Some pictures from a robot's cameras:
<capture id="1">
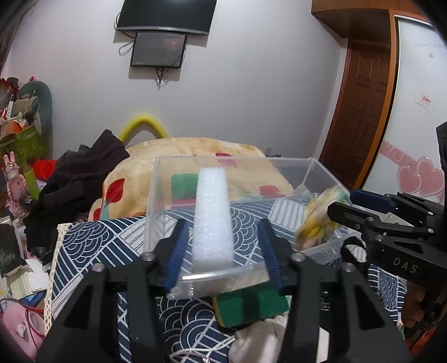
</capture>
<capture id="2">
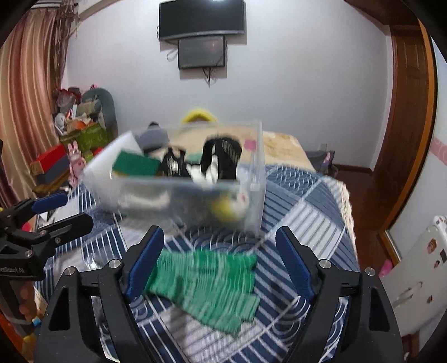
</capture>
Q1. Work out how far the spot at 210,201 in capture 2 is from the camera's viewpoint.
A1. 17.0 cm.

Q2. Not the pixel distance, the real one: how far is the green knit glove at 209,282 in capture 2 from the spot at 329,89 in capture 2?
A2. 175.3 cm.

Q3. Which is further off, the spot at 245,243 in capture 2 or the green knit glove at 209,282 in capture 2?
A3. The spot at 245,243 in capture 2.

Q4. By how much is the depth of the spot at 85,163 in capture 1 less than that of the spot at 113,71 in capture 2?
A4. 64.8 cm.

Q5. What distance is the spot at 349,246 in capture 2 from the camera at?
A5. 15.8 cm.

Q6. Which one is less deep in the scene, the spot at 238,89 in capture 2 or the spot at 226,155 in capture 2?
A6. The spot at 226,155 in capture 2.

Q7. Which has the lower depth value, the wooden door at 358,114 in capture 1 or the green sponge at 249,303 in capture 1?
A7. The green sponge.

